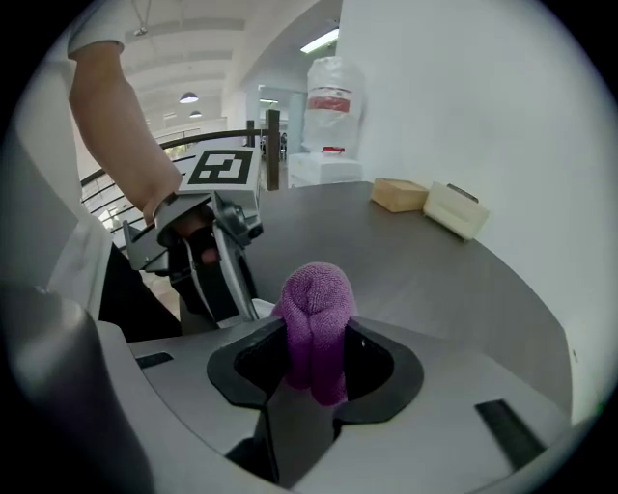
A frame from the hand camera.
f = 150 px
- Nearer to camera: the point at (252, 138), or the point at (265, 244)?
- the point at (265, 244)
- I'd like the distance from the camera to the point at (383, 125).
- ~21.1 in
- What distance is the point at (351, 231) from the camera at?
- ~12.9 in
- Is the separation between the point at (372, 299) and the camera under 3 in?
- no
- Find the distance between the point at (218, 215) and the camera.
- ~3.5 in
